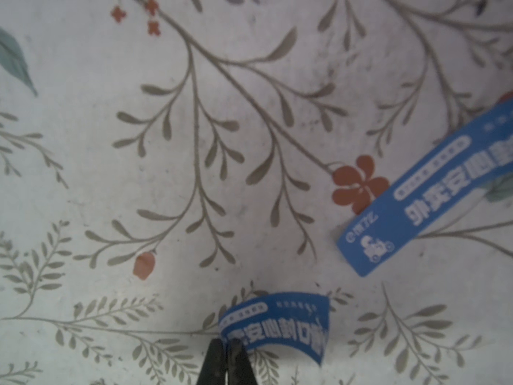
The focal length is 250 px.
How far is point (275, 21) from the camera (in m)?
0.072
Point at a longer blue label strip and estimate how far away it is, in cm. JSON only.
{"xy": [470, 178], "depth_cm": 8.2}
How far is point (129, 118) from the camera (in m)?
0.079
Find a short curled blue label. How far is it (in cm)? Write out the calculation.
Position in the image: (281, 326)
Edges: (226, 311), (328, 331)
Span in pixels = √((328 - 226)² + (331 - 311)²) = 104 px
Actual span ≈ 4.1 cm
Depth = focal length × actual span / span in pixels = 250 × 4.1 / 104 = 9.9 cm
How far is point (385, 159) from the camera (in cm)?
8.1
